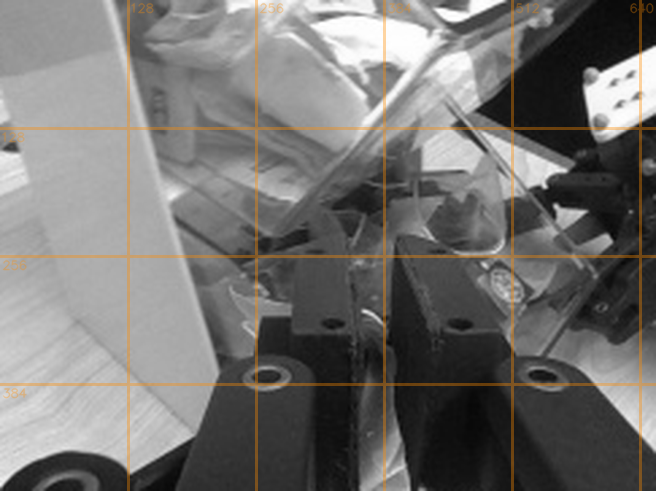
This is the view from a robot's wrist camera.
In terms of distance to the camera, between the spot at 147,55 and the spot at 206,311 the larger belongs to the spot at 206,311.
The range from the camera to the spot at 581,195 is 324 mm.
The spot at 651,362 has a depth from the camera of 306 mm.
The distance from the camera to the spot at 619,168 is 261 mm.
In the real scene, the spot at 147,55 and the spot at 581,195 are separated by 251 mm, point to point.
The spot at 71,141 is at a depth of 192 mm.
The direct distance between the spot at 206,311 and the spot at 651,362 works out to 240 mm.
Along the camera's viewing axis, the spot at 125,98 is 156 mm out.
